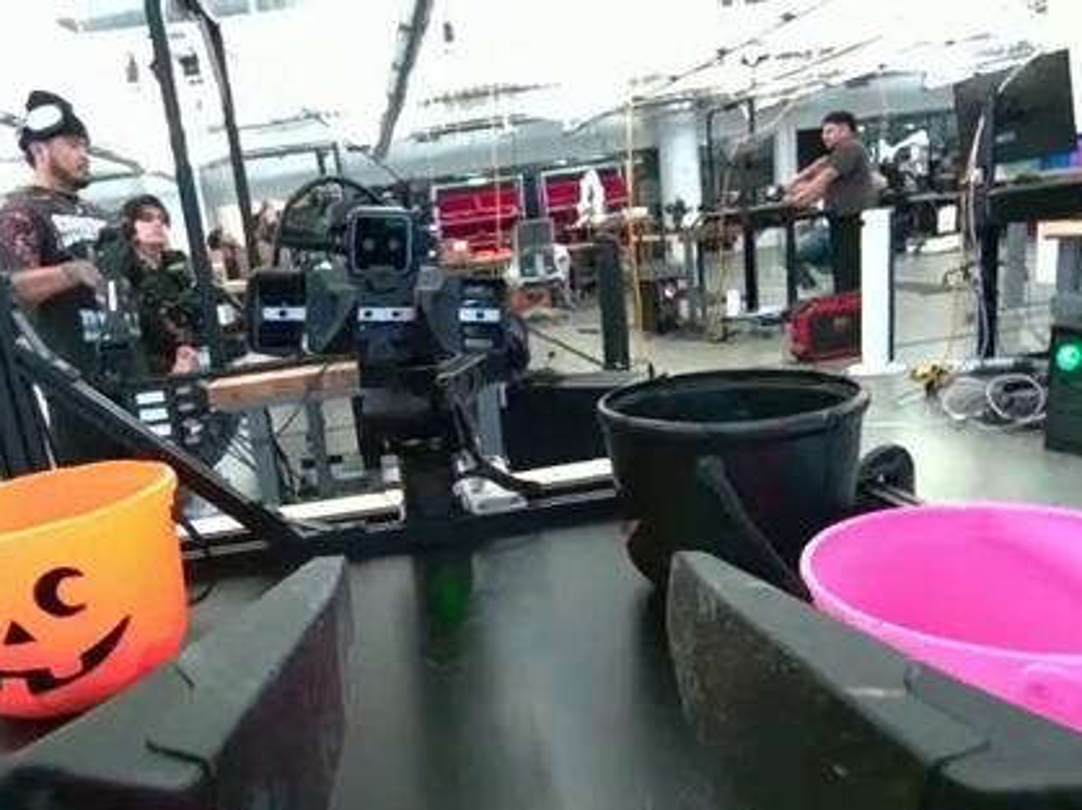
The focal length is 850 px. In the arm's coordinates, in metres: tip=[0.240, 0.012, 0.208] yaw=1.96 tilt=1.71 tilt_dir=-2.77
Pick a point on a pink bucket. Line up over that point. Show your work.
Pink bucket: pixel (1075, 609)
Going straight down, the gripper lands: below the picture
Error right in the picture ≈ 0.262 m
Error up in the picture ≈ 0.244 m
Picture right, in the arm's axes = (cos(yaw), sin(yaw)) = (cos(1.96), sin(1.96)) = (-0.379, 0.925)
Picture up, in the arm's axes = (-sin(yaw), cos(yaw)) = (-0.925, -0.379)
Move = error right * picture right + error up * picture up = 0.262 * (-0.379, 0.925) + 0.244 * (-0.925, -0.379) = (-0.325, 0.150) m
Target = tip + move = (0.240, 0.012) + (-0.325, 0.150) = (-0.085, 0.162) m
Distance to move = sqrt((-0.325)^2 + 0.150^2) = 0.358 m
Already lined up (within 0.02 m)? 0.358 >= 0.02, so no
